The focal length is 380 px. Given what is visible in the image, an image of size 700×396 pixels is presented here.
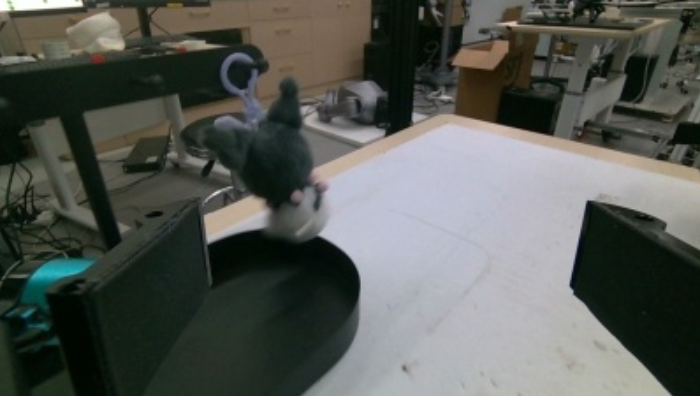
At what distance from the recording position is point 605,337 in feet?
0.935

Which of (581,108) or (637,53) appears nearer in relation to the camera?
(581,108)

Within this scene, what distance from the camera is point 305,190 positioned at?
309mm

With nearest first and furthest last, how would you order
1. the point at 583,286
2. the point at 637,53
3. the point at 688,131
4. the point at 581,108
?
the point at 583,286 → the point at 688,131 → the point at 581,108 → the point at 637,53

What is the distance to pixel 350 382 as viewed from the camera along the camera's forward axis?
10.08 inches

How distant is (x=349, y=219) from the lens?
16.92 inches

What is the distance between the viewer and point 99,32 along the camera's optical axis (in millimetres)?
1437

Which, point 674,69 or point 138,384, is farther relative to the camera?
point 674,69

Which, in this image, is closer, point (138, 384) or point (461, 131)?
point (138, 384)

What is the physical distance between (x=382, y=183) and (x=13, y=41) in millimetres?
2191

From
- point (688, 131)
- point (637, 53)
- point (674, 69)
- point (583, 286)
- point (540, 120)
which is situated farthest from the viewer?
point (674, 69)

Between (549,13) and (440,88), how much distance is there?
5.020 feet

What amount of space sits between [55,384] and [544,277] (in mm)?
385

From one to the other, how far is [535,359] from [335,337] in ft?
0.471

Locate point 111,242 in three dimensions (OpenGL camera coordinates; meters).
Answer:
(-0.161, -0.030, -0.258)

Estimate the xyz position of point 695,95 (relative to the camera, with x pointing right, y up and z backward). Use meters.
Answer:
(2.764, 0.817, -3.006)

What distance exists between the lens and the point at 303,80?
3.184 meters

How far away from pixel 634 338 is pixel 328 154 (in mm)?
2166

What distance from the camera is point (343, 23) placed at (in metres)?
3.272

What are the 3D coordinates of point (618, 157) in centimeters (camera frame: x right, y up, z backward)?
(44.0, 6.6, -61.8)

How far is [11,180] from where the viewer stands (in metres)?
1.952

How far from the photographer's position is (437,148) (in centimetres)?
60.8

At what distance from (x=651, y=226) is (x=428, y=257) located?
29.7 centimetres
